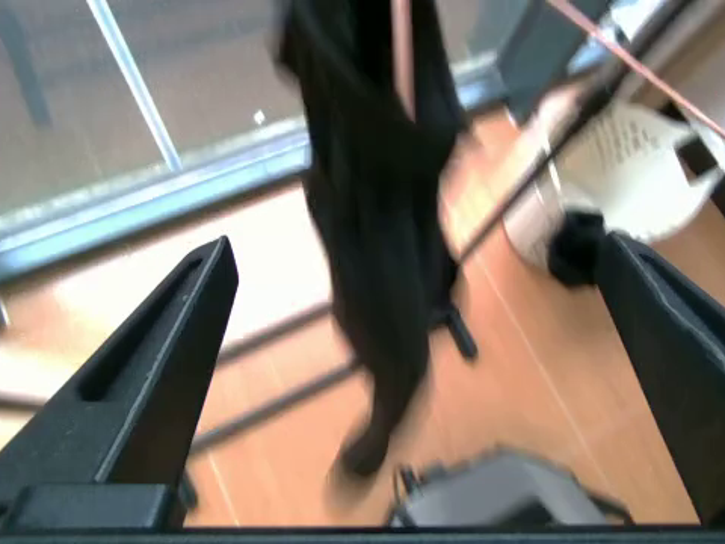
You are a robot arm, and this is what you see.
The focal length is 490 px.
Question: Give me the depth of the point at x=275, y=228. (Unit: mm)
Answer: It's roughly 1302 mm from the lens.

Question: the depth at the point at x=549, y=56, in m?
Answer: Close to 1.326 m.

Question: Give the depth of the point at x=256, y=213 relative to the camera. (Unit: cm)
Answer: Looks like 131.0 cm.

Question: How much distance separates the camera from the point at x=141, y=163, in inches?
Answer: That's 45.9 in.

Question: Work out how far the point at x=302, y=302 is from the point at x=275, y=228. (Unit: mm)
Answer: 213 mm

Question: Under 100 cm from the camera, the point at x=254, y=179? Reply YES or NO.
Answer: NO.

